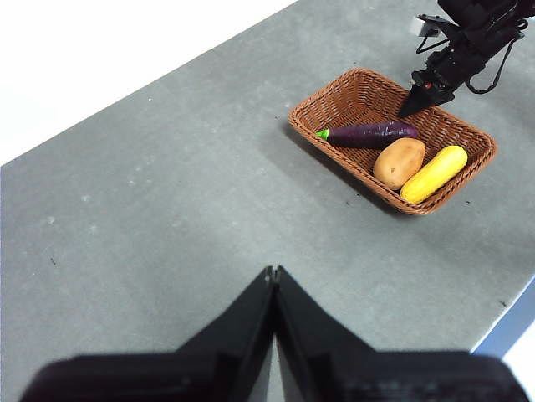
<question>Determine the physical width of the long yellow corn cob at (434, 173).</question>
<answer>Somewhere near 3.7 cm.</answer>
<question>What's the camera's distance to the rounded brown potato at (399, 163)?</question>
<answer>Depth: 56.7 cm.</answer>
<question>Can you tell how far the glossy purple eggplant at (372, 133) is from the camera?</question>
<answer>62.8 cm, roughly.</answer>
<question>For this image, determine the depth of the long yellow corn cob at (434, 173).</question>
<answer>Approximately 55.0 cm.</answer>
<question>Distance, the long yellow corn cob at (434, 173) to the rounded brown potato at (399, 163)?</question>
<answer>Roughly 5.1 cm.</answer>
